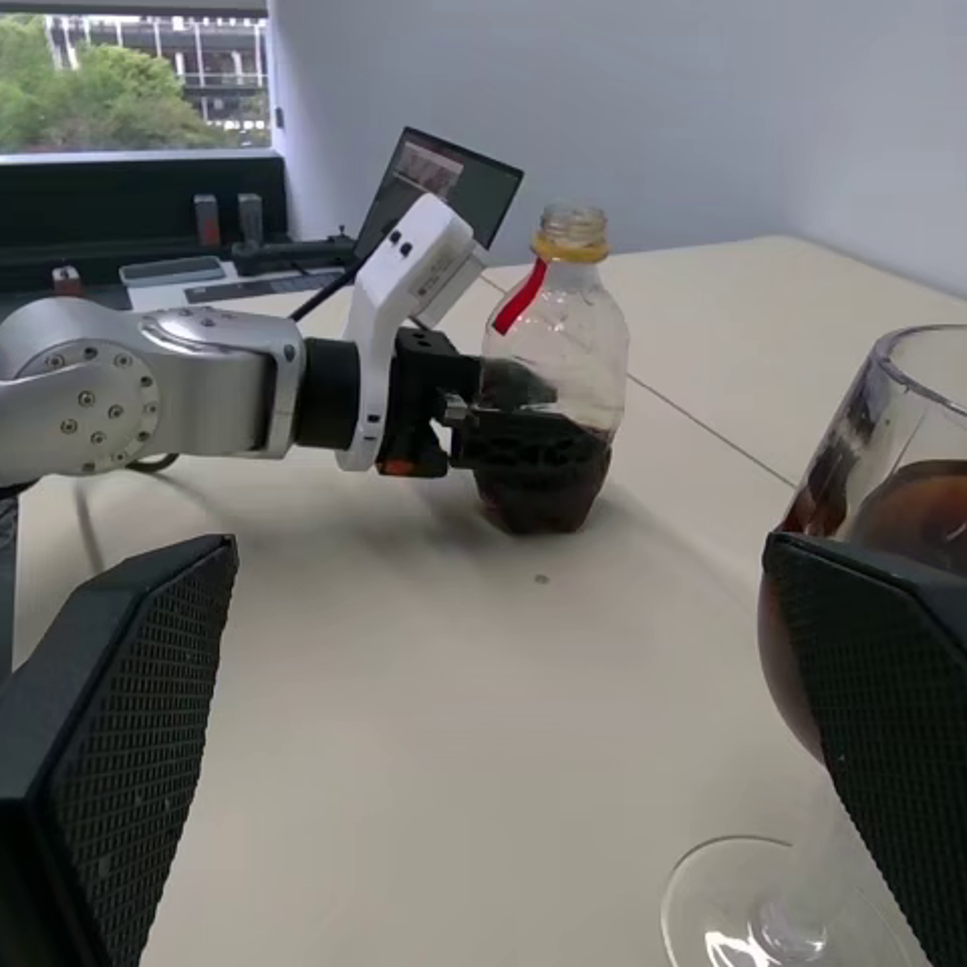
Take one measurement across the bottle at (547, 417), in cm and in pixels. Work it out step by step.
Real size: about 15.5 cm
Endpoints: (534, 533), (573, 207)
Size in the image = sqrt((573 - 534)^2 + (533 - 207)^2) = 328 px
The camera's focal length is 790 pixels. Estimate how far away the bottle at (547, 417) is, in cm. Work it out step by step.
Distance = focal length * real size / size in the image = 790 * 15.5 / 328 = 37.3 cm
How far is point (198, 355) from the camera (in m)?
0.321
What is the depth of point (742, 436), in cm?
49.6
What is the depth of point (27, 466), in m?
0.305
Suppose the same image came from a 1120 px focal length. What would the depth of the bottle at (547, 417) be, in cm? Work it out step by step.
Distance = focal length * real size / size in the image = 1120 * 15.5 / 328 = 52.9 cm
